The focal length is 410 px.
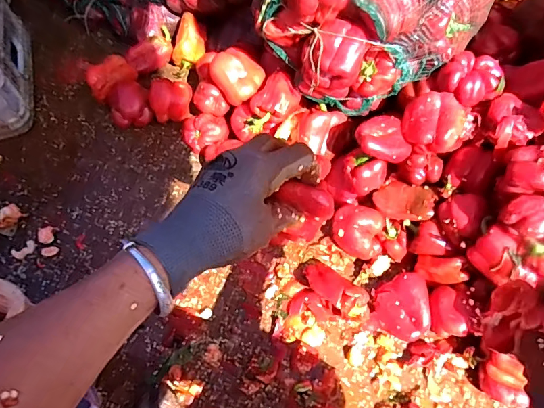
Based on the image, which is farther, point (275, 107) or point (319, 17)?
point (275, 107)

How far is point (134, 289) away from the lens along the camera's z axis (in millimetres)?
262

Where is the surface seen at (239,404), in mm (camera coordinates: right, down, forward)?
(-51, 317, 653)

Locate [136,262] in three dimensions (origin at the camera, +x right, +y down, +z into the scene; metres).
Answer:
(-0.089, 0.038, 0.270)

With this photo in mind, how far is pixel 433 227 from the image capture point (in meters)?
0.69

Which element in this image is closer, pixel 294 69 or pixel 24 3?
pixel 294 69

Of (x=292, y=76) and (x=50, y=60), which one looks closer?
(x=292, y=76)

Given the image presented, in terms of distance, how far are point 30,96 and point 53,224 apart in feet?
1.12

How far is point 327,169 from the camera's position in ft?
2.57

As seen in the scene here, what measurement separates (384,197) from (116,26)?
0.77 metres

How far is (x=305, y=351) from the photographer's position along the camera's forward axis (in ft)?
2.19

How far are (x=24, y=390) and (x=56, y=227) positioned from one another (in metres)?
0.64

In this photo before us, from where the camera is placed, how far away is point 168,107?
34.19 inches

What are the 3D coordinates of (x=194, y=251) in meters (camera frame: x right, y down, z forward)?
(-0.053, 0.032, 0.280)

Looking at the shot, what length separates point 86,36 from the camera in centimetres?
102.1

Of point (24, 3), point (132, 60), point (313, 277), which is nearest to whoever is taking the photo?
point (313, 277)

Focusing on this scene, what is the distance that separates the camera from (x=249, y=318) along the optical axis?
0.71m

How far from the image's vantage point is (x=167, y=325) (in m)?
0.71

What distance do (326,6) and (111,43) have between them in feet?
2.19

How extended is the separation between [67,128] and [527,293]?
917 millimetres

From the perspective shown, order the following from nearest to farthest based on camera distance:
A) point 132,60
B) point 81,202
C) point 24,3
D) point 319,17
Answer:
point 319,17, point 81,202, point 132,60, point 24,3

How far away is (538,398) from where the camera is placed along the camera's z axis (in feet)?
0.88

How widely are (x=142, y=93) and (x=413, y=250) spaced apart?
621mm
